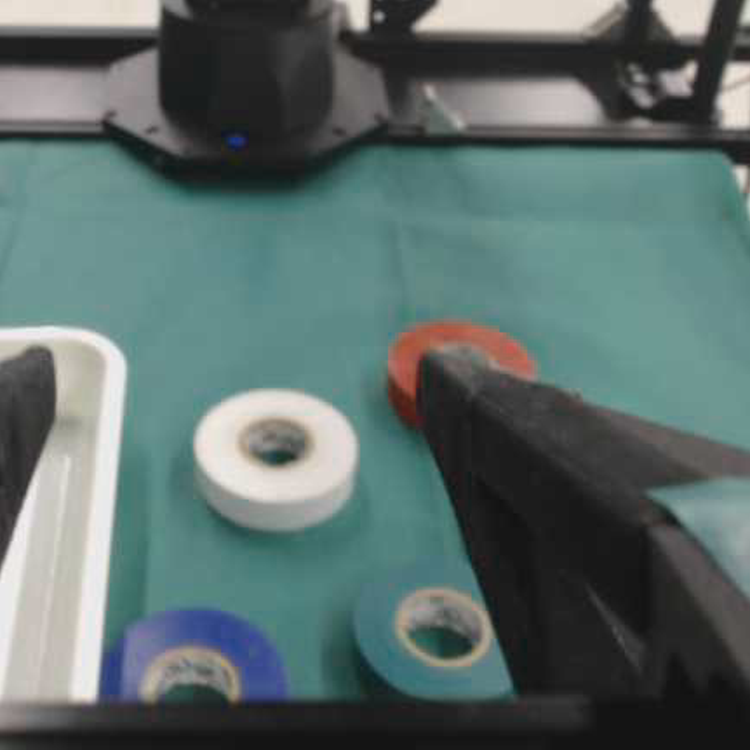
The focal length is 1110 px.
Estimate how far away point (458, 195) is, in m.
0.742
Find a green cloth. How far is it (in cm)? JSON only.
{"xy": [622, 263], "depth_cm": 68.2}
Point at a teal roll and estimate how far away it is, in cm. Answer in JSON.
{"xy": [425, 636], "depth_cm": 45.7}
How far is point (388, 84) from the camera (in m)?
0.870
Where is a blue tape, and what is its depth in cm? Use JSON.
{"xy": [200, 646], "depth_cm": 43.3}
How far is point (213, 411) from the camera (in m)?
0.544
